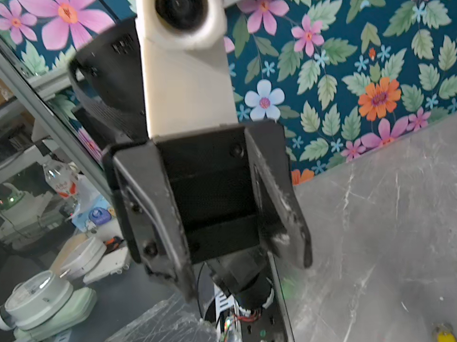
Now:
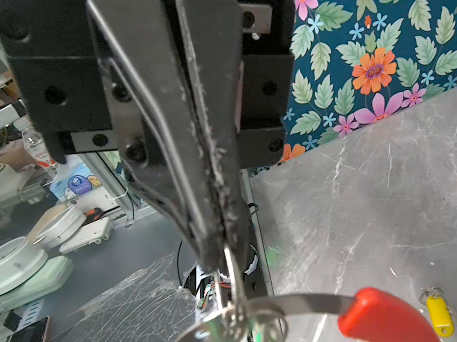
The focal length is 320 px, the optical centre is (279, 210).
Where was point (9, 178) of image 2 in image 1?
[29, 205]
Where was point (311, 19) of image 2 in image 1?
[317, 55]
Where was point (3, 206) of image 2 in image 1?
[23, 232]
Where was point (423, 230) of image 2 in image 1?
[432, 264]
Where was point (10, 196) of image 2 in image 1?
[30, 223]
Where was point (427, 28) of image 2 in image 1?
[430, 56]
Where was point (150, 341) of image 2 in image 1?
out of view
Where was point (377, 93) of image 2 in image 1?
[383, 118]
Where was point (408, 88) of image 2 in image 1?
[413, 112]
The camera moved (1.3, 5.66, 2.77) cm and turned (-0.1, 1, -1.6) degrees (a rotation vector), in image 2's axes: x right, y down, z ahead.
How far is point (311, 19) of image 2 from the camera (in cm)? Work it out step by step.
Match in image 1: (317, 55)
Lens distortion: small, but non-square pixels can throw off triangulation
Depth by eye ≈ 64.7 cm
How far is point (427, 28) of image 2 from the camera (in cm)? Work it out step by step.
Match in image 1: (430, 56)
Lens distortion: small, but non-square pixels can throw off triangulation
Depth by eye ≈ 69.9 cm
